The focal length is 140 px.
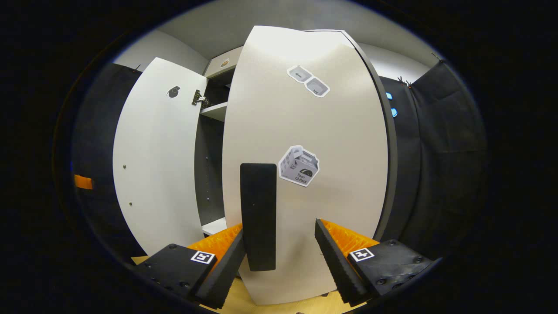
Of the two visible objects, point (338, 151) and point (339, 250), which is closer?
point (339, 250)

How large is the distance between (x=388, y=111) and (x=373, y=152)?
0.318 feet

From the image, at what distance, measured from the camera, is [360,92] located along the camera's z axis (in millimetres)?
181

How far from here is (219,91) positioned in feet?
1.52

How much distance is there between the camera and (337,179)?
178 millimetres

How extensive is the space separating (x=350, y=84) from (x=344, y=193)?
0.659 feet

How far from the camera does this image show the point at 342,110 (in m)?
0.18

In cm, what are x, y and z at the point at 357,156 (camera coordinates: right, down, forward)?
(11.1, -0.7, 17.9)

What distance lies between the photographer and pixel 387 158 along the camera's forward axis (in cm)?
17.5

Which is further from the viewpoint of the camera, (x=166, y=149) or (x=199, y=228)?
(x=199, y=228)

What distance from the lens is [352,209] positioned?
0.18 metres

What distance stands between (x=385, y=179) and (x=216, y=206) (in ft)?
1.76

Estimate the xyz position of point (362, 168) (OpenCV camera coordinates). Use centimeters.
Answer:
(11.9, 1.3, 17.8)

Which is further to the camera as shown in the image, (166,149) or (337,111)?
(166,149)

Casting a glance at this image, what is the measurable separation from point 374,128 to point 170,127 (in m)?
0.47

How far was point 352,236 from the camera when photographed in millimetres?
92

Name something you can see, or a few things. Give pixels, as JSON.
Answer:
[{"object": "black upright handle", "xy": [258, 216]}]

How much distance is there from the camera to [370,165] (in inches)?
6.98
